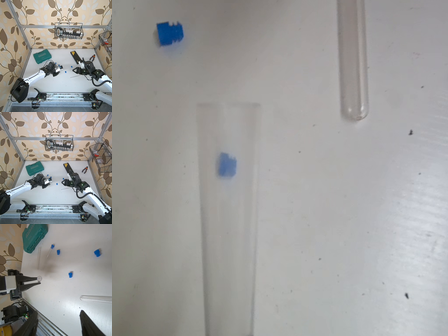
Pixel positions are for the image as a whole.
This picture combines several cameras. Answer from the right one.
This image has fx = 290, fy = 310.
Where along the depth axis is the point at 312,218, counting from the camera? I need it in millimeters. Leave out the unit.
202
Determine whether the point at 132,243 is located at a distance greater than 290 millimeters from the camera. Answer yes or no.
no
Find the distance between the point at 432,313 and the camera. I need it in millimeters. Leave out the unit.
188
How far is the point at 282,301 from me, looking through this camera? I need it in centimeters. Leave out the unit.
18.4
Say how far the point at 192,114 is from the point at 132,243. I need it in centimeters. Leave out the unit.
10.1
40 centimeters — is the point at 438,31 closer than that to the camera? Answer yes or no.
yes
